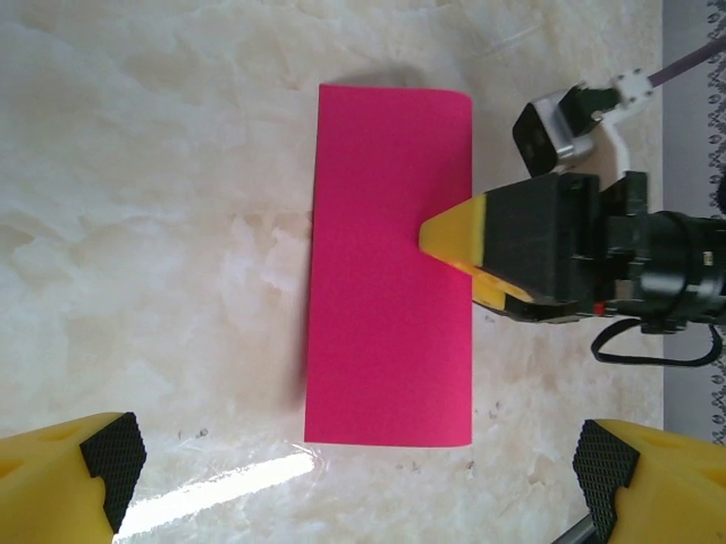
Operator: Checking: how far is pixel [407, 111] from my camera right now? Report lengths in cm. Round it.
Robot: It's 25 cm away.
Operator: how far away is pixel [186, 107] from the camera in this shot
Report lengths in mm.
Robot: I'd estimate 199 mm.
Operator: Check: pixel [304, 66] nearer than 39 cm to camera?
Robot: yep
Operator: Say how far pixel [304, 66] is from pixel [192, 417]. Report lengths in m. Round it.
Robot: Straight line: 0.19 m.
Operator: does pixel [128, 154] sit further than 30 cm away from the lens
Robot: nope
